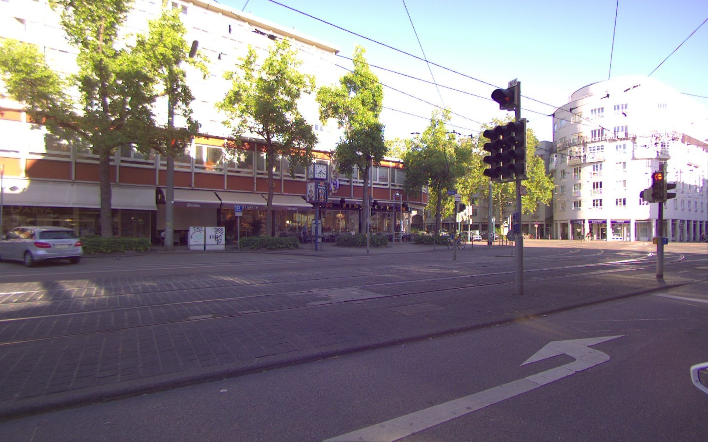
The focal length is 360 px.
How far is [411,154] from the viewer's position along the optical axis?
1293 inches

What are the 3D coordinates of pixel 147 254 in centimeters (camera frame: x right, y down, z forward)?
(-1077, 153, 1868)

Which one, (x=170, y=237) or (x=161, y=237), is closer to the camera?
(x=170, y=237)

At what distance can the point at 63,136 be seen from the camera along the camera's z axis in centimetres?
2215

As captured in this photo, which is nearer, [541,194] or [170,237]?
[170,237]

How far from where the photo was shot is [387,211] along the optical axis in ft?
124

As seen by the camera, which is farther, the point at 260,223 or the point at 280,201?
the point at 260,223

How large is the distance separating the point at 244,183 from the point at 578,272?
2339cm

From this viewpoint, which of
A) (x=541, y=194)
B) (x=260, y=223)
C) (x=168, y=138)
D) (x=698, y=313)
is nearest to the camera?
(x=698, y=313)

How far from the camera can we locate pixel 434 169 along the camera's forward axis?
32.8 metres

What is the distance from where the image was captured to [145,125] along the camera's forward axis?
18468 mm

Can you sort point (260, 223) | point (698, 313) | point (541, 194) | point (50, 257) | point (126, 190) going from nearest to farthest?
point (698, 313) → point (50, 257) → point (126, 190) → point (260, 223) → point (541, 194)

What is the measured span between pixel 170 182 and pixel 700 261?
96.4 ft

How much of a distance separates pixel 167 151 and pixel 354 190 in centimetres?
1711

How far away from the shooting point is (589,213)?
197 ft

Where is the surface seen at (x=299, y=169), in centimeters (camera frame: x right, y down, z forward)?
(-492, -440, 3103)

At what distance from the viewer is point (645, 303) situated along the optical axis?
7.01 metres

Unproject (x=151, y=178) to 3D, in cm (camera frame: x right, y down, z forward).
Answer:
(-1390, -293, 2457)

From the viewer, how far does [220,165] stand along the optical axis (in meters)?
27.1

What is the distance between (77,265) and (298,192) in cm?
1780

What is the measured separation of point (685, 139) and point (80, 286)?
81.4 m

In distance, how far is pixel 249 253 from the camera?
20644mm

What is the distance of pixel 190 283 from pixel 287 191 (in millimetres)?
22011
